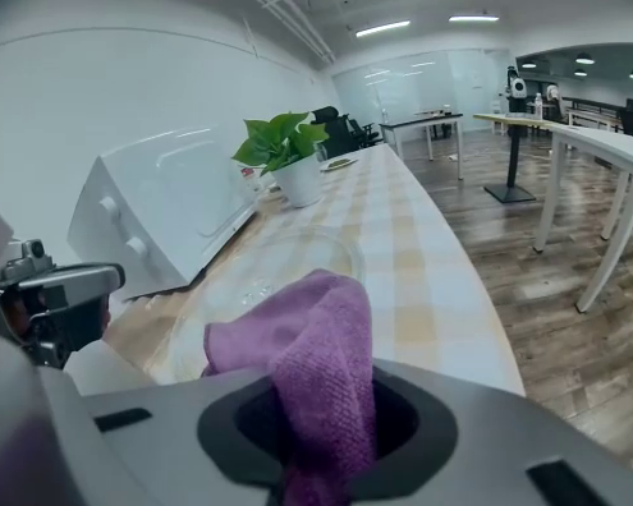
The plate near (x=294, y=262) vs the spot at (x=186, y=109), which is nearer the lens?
It's the plate near (x=294, y=262).

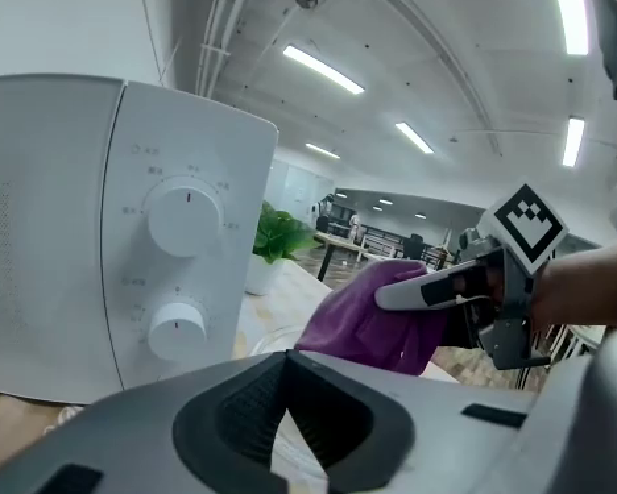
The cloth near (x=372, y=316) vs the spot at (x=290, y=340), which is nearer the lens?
It's the cloth near (x=372, y=316).

